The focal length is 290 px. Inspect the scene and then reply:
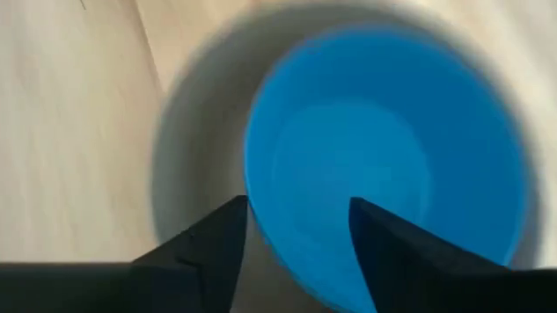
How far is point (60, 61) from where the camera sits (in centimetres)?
17.3

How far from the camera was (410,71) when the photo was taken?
129mm

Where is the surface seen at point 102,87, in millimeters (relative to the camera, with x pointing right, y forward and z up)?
(-107, 172, 42)

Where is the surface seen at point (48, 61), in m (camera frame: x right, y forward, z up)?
(-0.140, 0.173, 0.058)

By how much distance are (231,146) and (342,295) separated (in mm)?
102

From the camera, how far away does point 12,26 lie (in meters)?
0.176

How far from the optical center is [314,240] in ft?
0.414

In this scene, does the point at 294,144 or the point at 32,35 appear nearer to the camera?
the point at 294,144

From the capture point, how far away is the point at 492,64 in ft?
0.674

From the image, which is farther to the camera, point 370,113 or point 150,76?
point 150,76

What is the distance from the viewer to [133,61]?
17.8 cm

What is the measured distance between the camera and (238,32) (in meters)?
0.190

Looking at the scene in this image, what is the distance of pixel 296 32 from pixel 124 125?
0.125m

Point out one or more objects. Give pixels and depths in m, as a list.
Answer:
- light blue bowl (394, 149): 0.139 m

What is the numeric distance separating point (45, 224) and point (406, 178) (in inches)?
7.46

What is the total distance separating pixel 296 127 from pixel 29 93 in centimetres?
16.1

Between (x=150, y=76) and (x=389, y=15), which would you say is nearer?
(x=150, y=76)

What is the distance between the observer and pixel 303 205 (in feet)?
0.425
